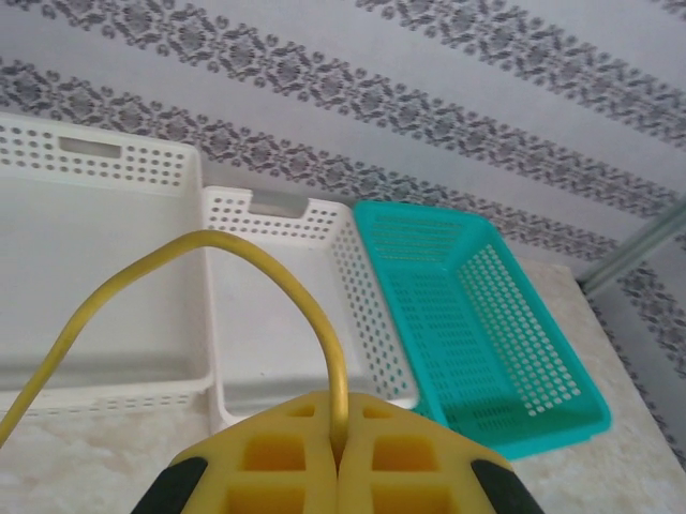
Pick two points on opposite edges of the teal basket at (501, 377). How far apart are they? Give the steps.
Actual size ≈ 35.5 cm
Edges: (381, 203), (540, 452)
Apparent size = √((540 − 381)² + (452 − 203)²) = 295 px
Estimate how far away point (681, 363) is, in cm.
74.2
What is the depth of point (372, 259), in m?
0.519
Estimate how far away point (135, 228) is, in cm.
53.1
